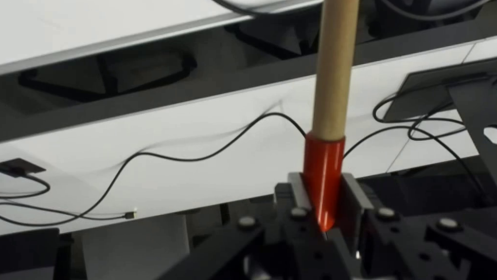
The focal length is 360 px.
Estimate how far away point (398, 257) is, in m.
0.103
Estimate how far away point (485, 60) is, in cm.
62.4
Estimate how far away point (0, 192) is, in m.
0.845
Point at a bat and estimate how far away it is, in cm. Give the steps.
Position in the image: (335, 72)
Opposite edges: (314, 103), (347, 106)
Span in pixels = sqrt((347 - 314)^2 + (106 - 103)^2) = 33 px
True span: about 1.4 cm
Depth = focal length * true span / span in pixels = 360 * 1.4 / 33 = 15.3 cm
